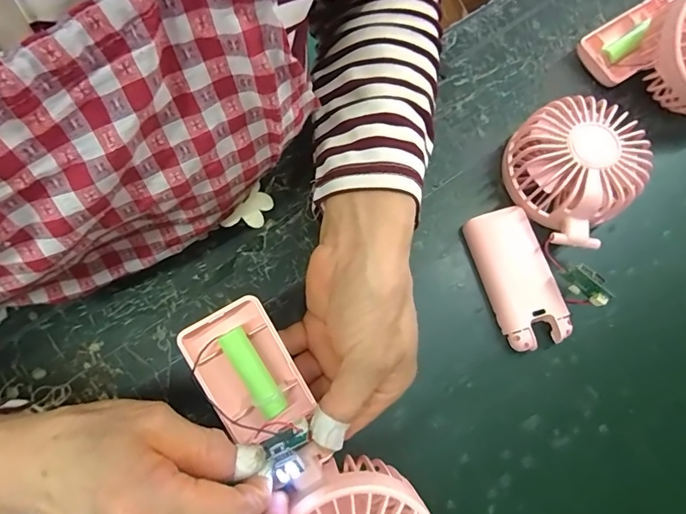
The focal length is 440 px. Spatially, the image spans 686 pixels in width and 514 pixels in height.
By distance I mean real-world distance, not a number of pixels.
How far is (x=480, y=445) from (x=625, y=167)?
0.201m

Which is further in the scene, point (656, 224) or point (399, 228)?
point (656, 224)

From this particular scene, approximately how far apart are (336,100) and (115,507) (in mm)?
238

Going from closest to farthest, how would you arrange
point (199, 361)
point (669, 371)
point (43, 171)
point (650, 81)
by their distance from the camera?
point (43, 171) < point (199, 361) < point (669, 371) < point (650, 81)

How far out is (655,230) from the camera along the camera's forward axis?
1.033 feet

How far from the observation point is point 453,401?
28.6 centimetres

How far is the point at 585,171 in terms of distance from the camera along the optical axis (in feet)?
0.923

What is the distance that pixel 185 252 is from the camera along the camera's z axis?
1.005ft

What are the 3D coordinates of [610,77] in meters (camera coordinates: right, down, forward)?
(0.205, -0.138, 0.338)

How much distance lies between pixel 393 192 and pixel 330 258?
4.9 centimetres

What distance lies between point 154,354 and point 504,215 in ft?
0.844

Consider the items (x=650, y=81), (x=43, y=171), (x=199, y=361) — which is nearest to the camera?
(x=43, y=171)

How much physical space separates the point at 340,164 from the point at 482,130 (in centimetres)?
14.3

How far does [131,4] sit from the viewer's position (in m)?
0.143

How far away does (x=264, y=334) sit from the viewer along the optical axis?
23.4 centimetres

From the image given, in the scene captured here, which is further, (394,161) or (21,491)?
(394,161)

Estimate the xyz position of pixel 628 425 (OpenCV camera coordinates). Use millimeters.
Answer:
(184, 109, 286)

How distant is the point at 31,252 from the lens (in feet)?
0.628

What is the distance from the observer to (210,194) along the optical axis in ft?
0.751

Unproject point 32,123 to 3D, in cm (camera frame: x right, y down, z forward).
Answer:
(-11.0, -4.7, 15.4)

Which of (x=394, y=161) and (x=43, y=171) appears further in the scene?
(x=394, y=161)

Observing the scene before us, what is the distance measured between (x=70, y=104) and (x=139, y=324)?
0.174 meters

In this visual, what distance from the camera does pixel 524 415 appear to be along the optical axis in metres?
0.284
